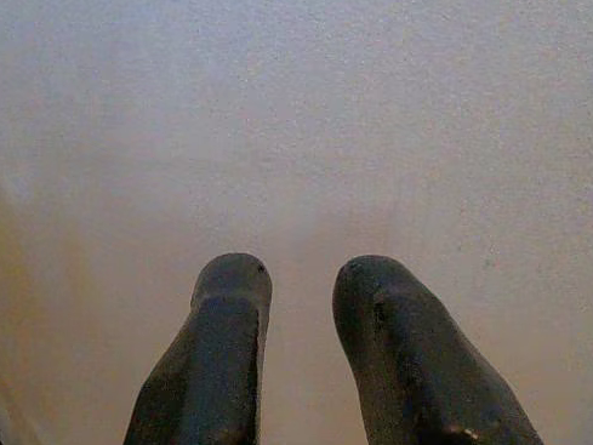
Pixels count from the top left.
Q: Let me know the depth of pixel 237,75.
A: ~27.6 centimetres
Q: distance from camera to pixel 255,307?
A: ~7.7 centimetres
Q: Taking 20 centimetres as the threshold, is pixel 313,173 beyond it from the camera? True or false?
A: true
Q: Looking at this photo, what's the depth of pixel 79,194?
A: ~36.1 centimetres
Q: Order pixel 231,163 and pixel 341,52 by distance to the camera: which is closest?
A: pixel 341,52
